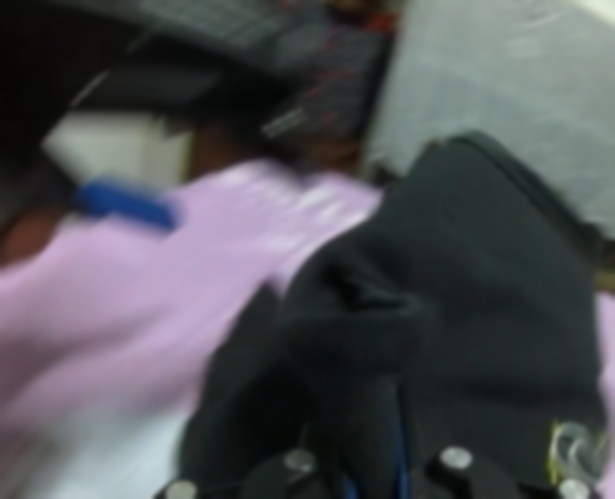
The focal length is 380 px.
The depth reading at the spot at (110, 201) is 0.16 m.
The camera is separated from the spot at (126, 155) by 1.15 m.
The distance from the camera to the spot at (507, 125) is 0.87 m.
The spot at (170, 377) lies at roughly 0.21 m from the camera.
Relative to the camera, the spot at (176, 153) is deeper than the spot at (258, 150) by 1.23 m.
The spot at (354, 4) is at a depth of 1.25 m.
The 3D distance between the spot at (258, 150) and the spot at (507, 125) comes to 0.97 m.
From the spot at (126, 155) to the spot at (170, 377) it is 1.14 m.
